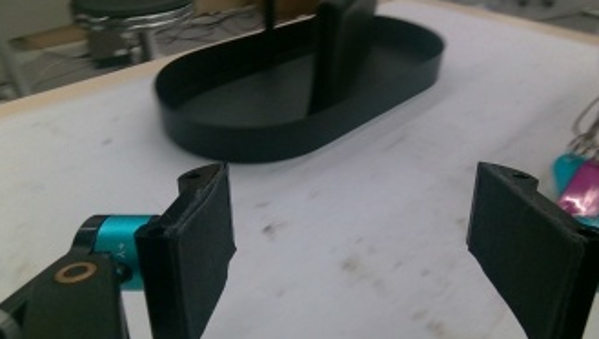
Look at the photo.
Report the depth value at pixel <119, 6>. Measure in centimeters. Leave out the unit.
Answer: 101.4
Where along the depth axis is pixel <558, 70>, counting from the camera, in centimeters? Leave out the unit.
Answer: 40.9
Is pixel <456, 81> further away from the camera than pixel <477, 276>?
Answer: Yep
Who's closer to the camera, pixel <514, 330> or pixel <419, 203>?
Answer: pixel <514, 330>
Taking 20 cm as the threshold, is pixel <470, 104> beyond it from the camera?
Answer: Yep
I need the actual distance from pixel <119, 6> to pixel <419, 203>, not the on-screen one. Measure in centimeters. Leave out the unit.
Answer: 102.3
